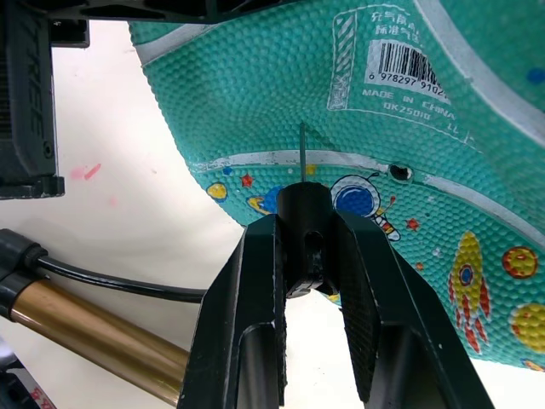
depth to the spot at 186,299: 0.189 meters
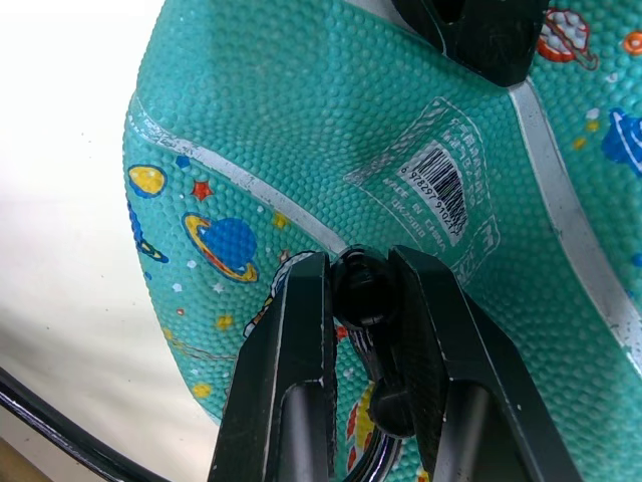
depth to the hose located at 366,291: 0.090 meters
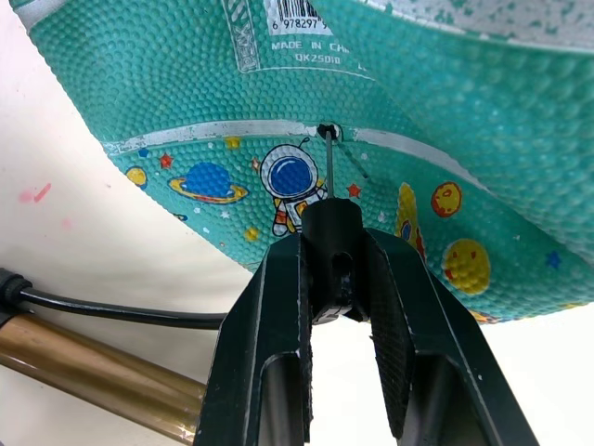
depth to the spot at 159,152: 0.119 meters
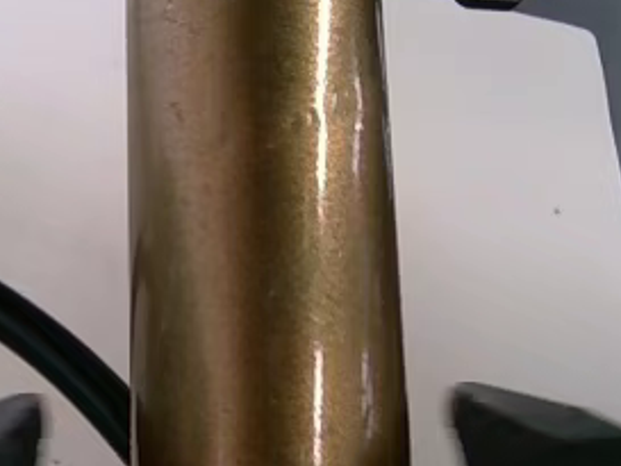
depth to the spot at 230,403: 0.082 meters
